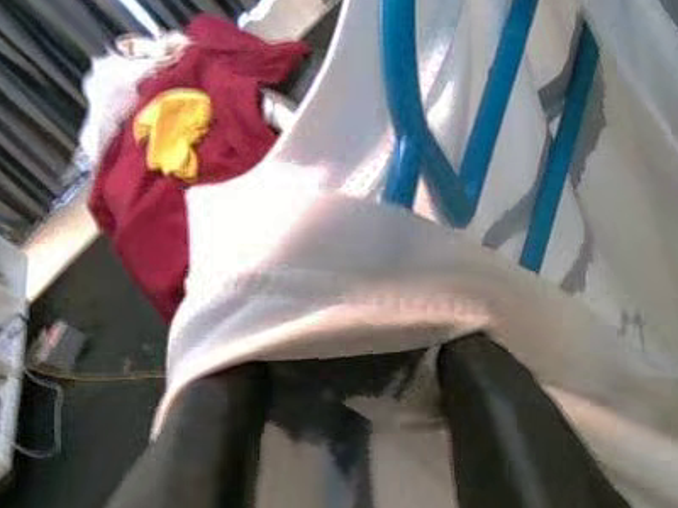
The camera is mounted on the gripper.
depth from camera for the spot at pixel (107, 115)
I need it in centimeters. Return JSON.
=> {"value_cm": 148.1}
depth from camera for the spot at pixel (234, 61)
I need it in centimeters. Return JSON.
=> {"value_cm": 126.9}
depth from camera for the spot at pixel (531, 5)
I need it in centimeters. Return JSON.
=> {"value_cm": 14.7}
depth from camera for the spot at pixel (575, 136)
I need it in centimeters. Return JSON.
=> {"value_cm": 16.9}
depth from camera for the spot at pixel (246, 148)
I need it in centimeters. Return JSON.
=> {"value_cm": 108.1}
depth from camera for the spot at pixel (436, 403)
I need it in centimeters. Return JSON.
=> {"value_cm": 10.2}
